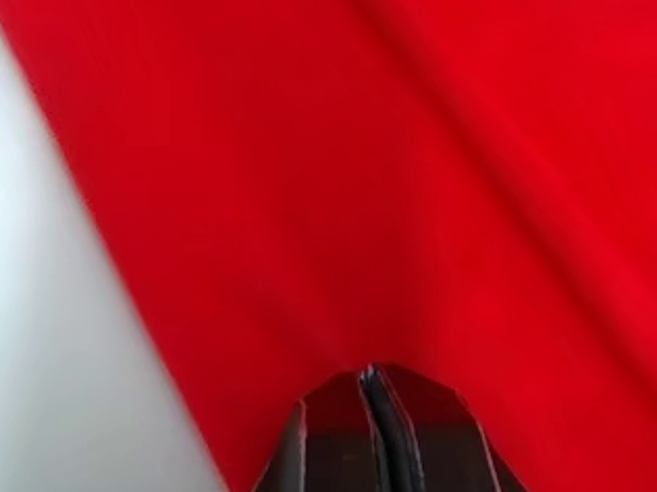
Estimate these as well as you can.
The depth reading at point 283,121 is 12 cm.
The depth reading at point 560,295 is 10 cm.
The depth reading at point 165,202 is 11 cm.
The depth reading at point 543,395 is 10 cm.
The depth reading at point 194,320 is 10 cm.
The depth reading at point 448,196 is 11 cm.
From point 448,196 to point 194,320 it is 4 cm.
